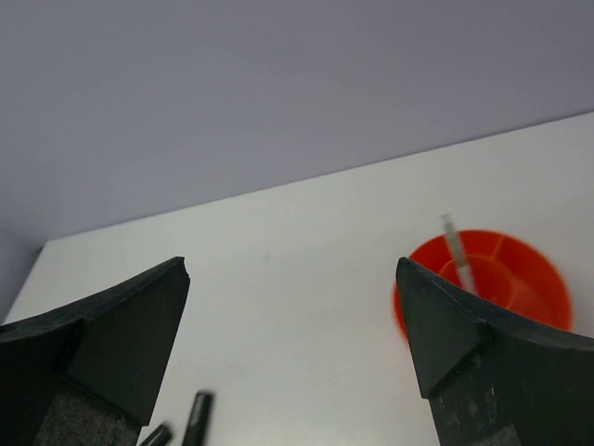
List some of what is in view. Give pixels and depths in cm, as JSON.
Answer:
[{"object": "orange tub", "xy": [543, 293], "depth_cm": 33.7}]

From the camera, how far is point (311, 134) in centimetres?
55.6

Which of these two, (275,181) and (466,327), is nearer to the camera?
(466,327)

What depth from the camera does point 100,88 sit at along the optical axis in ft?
1.64

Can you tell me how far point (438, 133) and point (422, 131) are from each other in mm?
24

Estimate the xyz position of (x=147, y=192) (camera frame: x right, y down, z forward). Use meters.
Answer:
(-0.295, -0.051, 0.678)

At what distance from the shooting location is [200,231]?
0.66 meters

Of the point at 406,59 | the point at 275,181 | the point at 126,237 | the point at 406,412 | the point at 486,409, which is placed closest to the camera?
the point at 486,409

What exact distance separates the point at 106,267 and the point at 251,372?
400mm

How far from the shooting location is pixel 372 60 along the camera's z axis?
1.501 ft

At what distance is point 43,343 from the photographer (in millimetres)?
69

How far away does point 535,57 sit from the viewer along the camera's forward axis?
446mm

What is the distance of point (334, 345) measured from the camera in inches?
17.63

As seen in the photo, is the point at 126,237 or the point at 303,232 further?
the point at 126,237

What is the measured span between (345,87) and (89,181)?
490mm

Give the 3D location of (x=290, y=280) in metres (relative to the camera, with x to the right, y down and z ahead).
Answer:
(-0.022, 0.086, 0.526)

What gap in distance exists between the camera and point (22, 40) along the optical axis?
17.64 inches

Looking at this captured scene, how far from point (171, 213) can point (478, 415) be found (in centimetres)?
70.8
